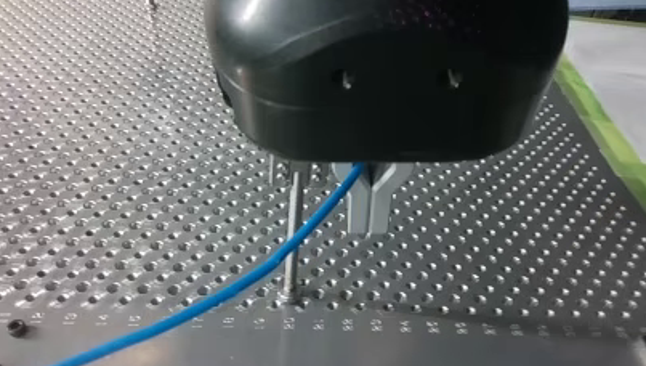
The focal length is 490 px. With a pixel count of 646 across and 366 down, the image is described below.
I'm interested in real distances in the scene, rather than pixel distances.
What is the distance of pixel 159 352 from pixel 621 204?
1.392 feet

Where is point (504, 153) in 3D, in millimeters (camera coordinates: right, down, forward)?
(188, -31, 504)

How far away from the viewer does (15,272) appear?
0.34 metres

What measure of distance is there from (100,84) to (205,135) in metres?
0.14

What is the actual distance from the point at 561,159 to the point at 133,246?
0.42 metres

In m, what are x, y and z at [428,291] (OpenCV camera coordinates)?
(0.078, 0.080, 0.357)

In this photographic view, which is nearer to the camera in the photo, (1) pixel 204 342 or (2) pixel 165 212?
(1) pixel 204 342

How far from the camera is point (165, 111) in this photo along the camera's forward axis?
0.50 m

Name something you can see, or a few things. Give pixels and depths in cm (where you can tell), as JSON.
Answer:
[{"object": "thin blue cable", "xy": [250, 275]}, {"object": "slim metal post", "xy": [294, 201], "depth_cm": 28.4}]

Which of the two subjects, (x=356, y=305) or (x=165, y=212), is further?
(x=165, y=212)

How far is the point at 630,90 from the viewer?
2.146 ft

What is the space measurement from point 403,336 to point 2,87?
18.31 inches

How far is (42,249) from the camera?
35.3 centimetres

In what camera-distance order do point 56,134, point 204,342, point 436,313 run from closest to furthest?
point 204,342, point 436,313, point 56,134

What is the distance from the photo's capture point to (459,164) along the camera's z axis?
0.48 metres

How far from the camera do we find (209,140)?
0.48 m

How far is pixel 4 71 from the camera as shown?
0.53m

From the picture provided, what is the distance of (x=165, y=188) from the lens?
1.361ft
